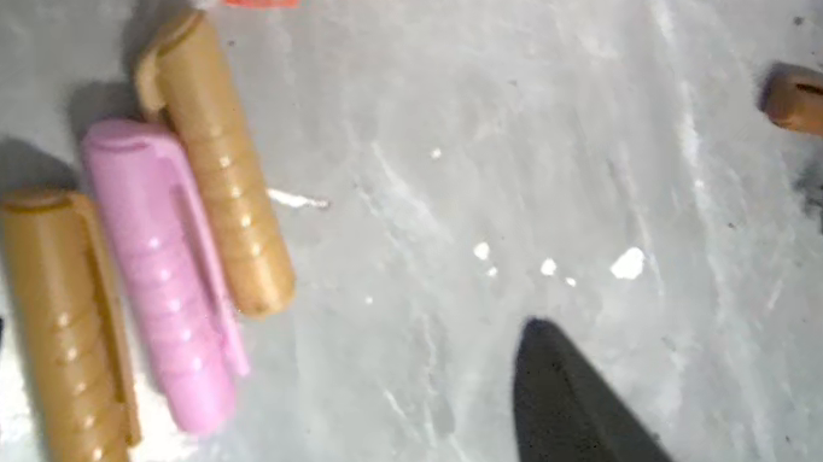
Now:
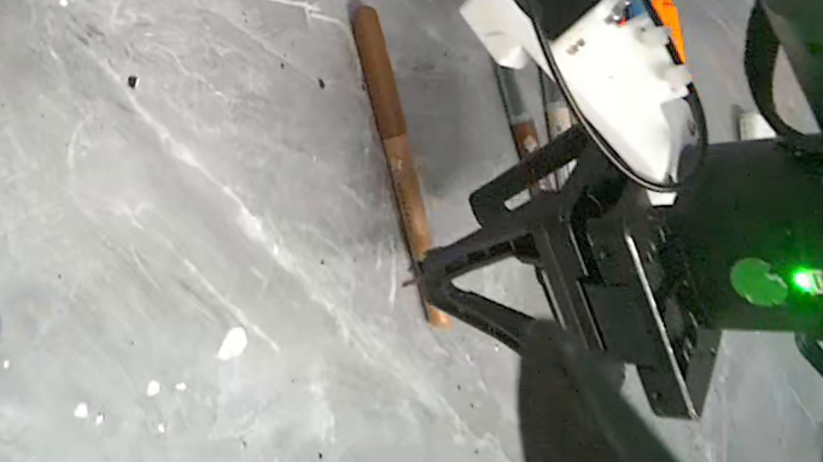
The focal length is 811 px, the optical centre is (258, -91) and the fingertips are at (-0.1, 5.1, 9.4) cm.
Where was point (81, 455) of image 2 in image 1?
[466, 301]
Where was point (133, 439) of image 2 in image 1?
[513, 312]
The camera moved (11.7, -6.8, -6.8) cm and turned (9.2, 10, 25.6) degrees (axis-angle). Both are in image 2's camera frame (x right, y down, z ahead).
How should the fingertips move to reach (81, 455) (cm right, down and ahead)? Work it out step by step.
Match in image 1: (466, 301)
Lens distortion: small
Corrected for the turn = (466, 301) rotated by (-9.2, -10, -25.6) degrees = (517, 341)
Parallax in x = 517 - 81 = 436 px
Pixels from centre = 517 - 258 = 259 px
Depth = (focal length * move right - pixels from centre * move ahead) / parallax = (811 * 11.7 - 259 * (-6.8)) / 436 = (9488.7 - (-1761.2)) / 436 = 11249.9 / 436 = 25.8 cm
Right of the camera ≈ -5.6 cm
Down from the camera ≈ 16.3 cm
From the fingertips = (right, down, depth) - fingertips = (-5.6, 16.3, 25.8) - (-0.1, 5.1, 9.4) = (-5.5, 11.2, 16.4) cm
Is that point where the fingertips would close? no
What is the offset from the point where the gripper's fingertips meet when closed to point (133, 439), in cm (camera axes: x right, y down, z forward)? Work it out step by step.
Match in image 1: (513, 312)
Lens distortion: small
Corrected for the turn = (513, 312) rotated by (-9.2, -10, -25.6) degrees = (562, 327)
Parallax in x = 562 - 133 = 429 px
Pixels from centre = 562 - 258 = 304 px
Depth = (focal length * move right - pixels from centre * move ahead) / parallax = (811 * 11.7 - 304 * (-6.8)) / 429 = (9488.7 - (-2067.2)) / 429 = 11555.9 / 429 = 26.9 cm
Right of the camera ≈ -4.1 cm
Down from the camera ≈ 16.4 cm
From the fingertips = (right, down, depth) - fingertips = (-4.1, 16.4, 26.9) - (-0.1, 5.1, 9.4) = (-4.0, 11.3, 17.5) cm
Is that point where the fingertips would close? no
